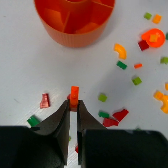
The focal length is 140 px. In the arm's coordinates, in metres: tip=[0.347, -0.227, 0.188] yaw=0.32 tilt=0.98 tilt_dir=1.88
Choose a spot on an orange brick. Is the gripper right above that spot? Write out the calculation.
Orange brick: at (74, 92)
Going straight down, the gripper lands at: (75, 100)
Gap right in the image: about 0.001 m
Gap up in the image: about 0.010 m
Image right, in the arm's axes = (cos(yaw), sin(yaw)) = (cos(0.32), sin(0.32)) = (0.949, 0.315)
Image up, in the arm's axes = (-sin(yaw), cos(yaw)) = (-0.315, 0.949)
Move = gap right * image right + gap up * image up = 0.001 * (0.949, 0.315) + 0.010 * (-0.315, 0.949) = (-0.002, 0.010) m
New position = tip + move = (0.347, -0.227) + (-0.002, 0.010) = (0.345, -0.217) m
Length of the move = sqrt((-0.002)^2 + 0.010^2) = 0.010 m
Lined up (within 0.02 m)? 0.010 < 0.02, so yes
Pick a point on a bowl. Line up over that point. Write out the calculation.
Bowl: at (73, 37)
Going straight down, the gripper lands at: (75, 100)
Gap right in the image: about -0.005 m
Gap up in the image: about 0.115 m
Image right, in the arm's axes = (cos(yaw), sin(yaw)) = (cos(0.32), sin(0.32)) = (0.949, 0.315)
Image up, in the arm's axes = (-sin(yaw), cos(yaw)) = (-0.315, 0.949)
Move = gap right * image right + gap up * image up = -0.005 * (0.949, 0.315) + 0.115 * (-0.315, 0.949) = (-0.041, 0.108) m
New position = tip + move = (0.347, -0.227) + (-0.041, 0.108) = (0.306, -0.119) m
Length of the move = sqrt((-0.041)^2 + 0.108^2) = 0.116 m
Lined up to begin with (within 0.02 m)? 0.116 >= 0.02, so no
